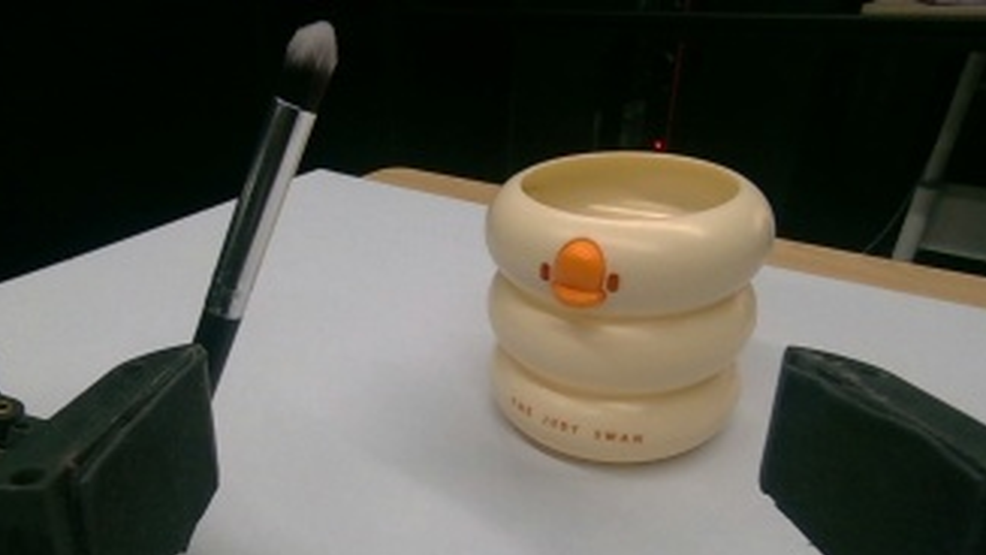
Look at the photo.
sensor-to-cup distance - 20.4cm
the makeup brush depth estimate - 10.7cm
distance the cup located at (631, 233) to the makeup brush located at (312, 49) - 12.7cm
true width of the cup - 9.6cm
